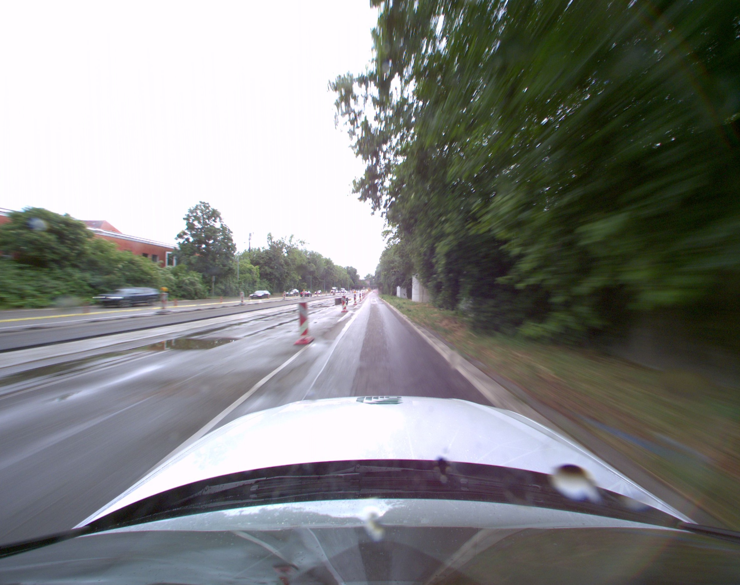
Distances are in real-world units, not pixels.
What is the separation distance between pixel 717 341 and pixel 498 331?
414 centimetres

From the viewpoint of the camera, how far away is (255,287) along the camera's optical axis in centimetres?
5387

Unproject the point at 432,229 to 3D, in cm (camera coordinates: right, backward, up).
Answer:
(194, -929, 203)

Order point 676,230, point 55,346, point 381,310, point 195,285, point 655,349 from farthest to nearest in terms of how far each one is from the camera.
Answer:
point 195,285 > point 381,310 > point 55,346 > point 655,349 > point 676,230

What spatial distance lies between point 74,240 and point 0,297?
26.0 feet

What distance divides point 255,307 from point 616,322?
2337cm

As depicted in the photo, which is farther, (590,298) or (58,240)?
(58,240)

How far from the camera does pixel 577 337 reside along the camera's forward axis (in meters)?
6.66

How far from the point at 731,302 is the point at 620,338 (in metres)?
1.77

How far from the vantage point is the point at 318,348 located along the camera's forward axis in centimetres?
763

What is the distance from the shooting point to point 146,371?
17.8 feet

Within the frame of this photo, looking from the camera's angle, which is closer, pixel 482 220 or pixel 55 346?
pixel 482 220

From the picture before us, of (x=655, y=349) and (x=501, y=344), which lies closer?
(x=655, y=349)

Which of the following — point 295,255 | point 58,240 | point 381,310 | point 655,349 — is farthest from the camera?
point 295,255

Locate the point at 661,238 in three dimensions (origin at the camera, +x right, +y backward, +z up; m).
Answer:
(3.52, -3.40, 0.63)

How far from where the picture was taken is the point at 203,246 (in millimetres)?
45027

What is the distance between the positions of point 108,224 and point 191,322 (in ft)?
296

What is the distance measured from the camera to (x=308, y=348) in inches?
332

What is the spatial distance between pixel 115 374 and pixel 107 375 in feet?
0.33

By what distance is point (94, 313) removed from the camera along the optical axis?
54.9 ft

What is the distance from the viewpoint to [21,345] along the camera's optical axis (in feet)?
24.0

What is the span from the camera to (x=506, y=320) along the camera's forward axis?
8339 millimetres

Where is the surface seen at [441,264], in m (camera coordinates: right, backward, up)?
(2.02, -8.40, 0.77)
